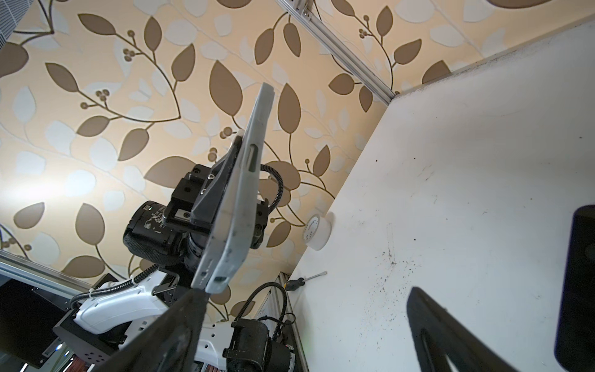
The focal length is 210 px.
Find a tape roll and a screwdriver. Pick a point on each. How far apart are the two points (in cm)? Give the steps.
Tape roll: pixel (317, 230), depth ≈ 60.2 cm
Screwdriver: pixel (292, 284), depth ≈ 61.4 cm
Difference in the image plane ≈ 16.9 cm
Depth difference = 61.4 - 60.2 = 1.2 cm
Total distance = √(difference in the image plane² + depth difference²) = √(16.9² + 1.2²) = 16.9 cm
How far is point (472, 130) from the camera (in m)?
0.384
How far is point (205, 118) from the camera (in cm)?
65.4
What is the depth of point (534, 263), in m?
0.226
